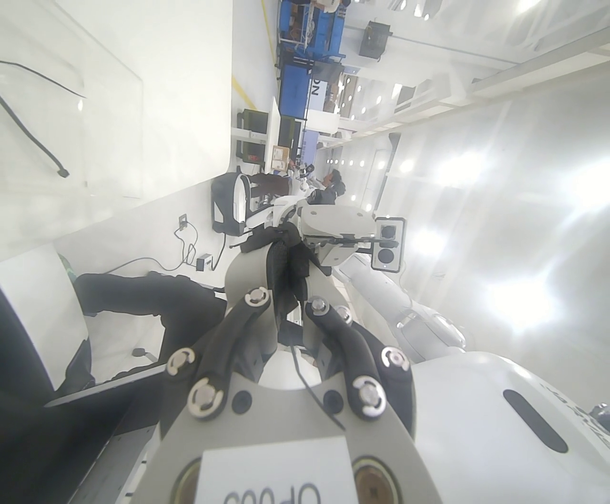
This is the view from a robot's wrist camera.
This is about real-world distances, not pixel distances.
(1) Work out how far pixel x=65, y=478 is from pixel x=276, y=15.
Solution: ~6.23 m
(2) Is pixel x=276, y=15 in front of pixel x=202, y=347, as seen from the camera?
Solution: no
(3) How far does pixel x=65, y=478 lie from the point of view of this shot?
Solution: ~0.36 m
